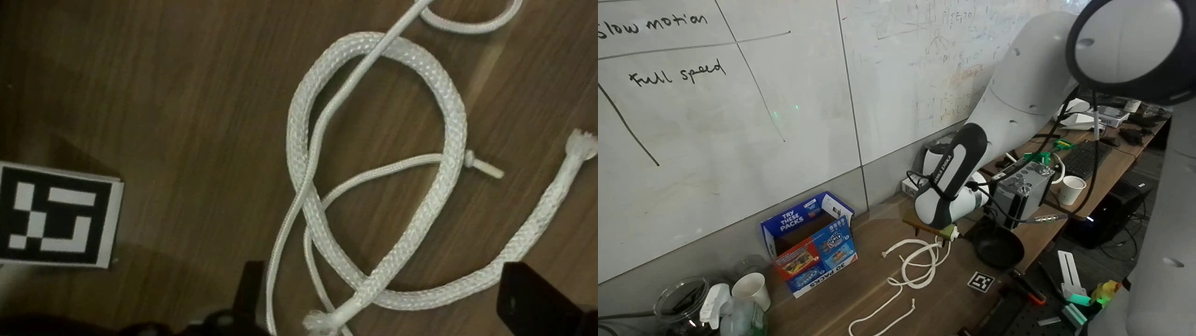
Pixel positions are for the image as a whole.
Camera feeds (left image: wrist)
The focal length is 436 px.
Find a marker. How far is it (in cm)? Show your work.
Position in the image: (52, 214)
Edge pixels: (48, 264), (61, 170)
Span in the image = √((61 − 48)² + (264 − 170)²) = 95 px
Real span ≈ 6.5 cm
Distance = focal length × real span / span in the image = 436 × 6.5 / 95 = 29.8 cm
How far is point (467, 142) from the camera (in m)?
0.301
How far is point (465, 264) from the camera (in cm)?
32.7
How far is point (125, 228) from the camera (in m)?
0.304
